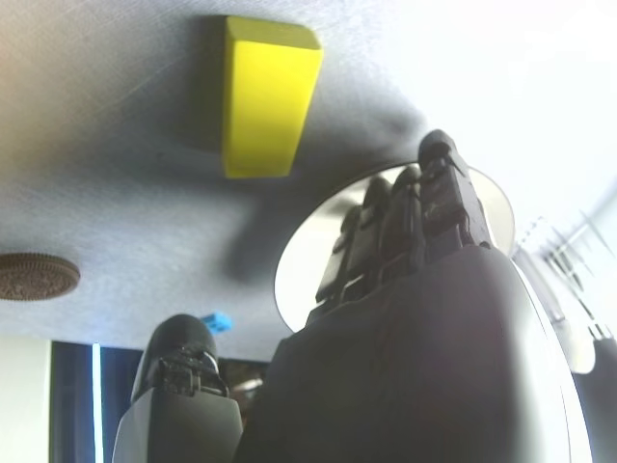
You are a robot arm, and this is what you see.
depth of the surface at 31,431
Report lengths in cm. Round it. 40 centimeters
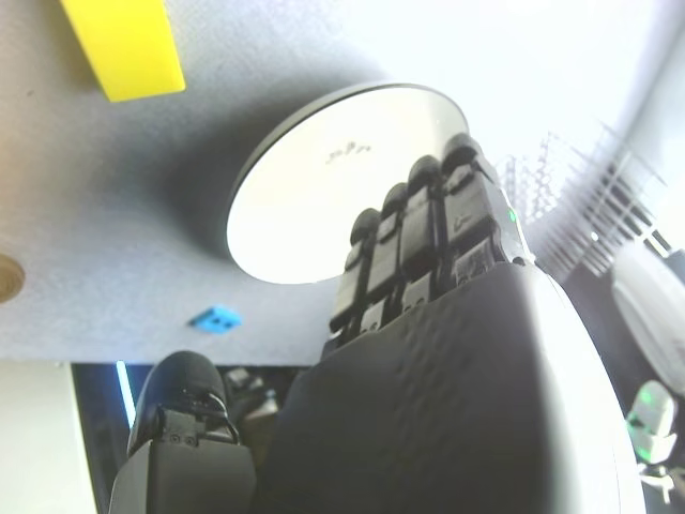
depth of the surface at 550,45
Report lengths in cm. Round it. 27 centimeters
